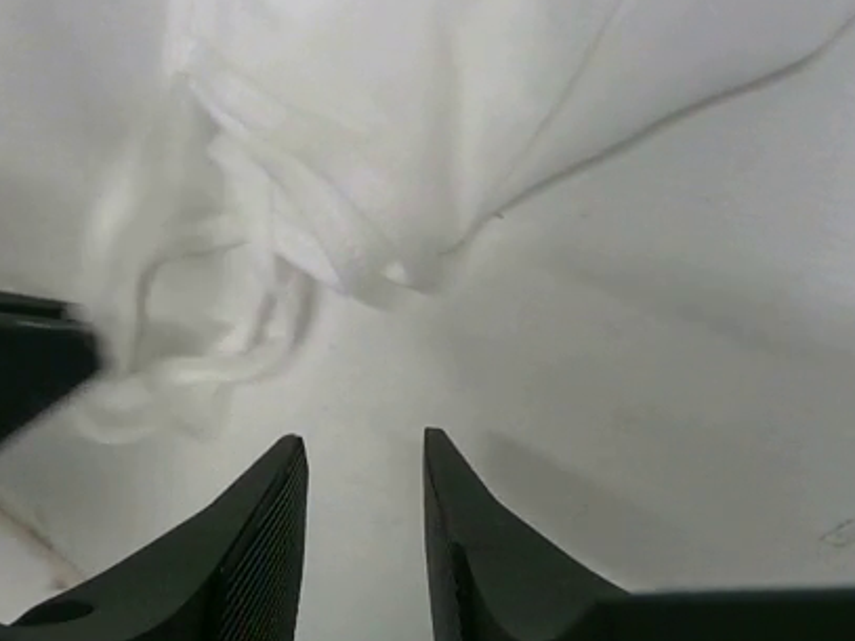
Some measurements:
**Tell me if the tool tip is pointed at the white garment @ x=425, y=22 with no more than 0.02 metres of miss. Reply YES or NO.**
NO.

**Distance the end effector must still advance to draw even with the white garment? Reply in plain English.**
0.091 metres ahead.

